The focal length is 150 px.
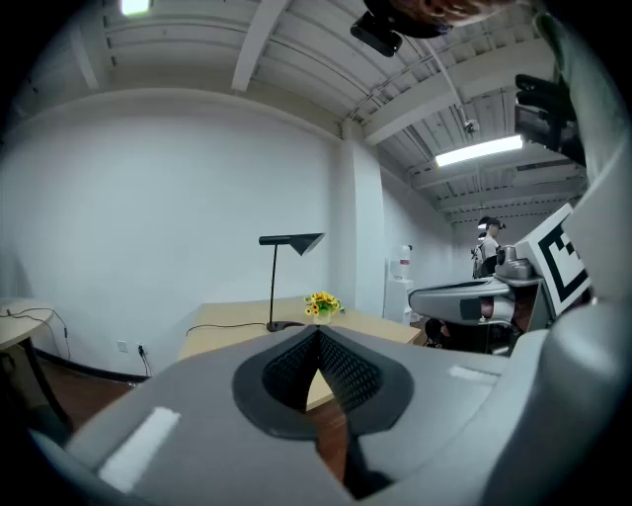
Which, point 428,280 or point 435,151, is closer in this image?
point 435,151

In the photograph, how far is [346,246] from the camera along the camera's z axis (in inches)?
59.64

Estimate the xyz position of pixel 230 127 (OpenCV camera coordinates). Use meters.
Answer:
(-0.762, -1.112, 0.993)

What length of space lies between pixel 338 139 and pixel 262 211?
133.4 centimetres

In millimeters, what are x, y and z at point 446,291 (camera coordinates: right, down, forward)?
(130, 39, 118)

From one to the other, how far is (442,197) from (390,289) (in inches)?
157.74

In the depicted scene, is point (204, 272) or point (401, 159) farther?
point (401, 159)

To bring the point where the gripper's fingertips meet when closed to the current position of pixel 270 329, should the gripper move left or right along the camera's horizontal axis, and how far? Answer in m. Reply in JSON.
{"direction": "left", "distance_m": 0.220}

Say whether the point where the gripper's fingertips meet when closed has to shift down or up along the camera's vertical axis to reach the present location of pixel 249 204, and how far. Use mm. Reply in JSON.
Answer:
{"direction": "up", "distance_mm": 443}

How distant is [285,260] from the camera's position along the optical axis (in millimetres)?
1275

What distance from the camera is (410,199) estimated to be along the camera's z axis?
2764 mm

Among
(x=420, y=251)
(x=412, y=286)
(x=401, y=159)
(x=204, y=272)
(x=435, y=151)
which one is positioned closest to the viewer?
(x=204, y=272)

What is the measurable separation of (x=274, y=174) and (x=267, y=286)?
0.982 meters

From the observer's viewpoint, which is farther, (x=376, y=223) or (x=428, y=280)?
(x=428, y=280)

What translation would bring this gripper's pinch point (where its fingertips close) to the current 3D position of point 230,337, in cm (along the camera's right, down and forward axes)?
(-36.5, 30.5, 41.6)

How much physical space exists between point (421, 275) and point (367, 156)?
107.66 inches

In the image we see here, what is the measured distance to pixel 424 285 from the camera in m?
3.017

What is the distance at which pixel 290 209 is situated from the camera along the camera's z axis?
1.315 metres

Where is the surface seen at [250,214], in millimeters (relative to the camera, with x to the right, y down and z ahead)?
(-525, -299, 1120)

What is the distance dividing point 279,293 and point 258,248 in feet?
1.370

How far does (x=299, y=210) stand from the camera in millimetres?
1361

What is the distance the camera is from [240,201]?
107.8 centimetres

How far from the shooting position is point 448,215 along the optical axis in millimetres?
4395

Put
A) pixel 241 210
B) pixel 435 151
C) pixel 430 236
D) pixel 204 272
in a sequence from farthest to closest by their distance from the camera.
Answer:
pixel 430 236, pixel 435 151, pixel 241 210, pixel 204 272

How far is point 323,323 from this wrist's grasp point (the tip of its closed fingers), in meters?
0.695

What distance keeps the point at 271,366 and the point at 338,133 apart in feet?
7.244

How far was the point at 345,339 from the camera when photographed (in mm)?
86
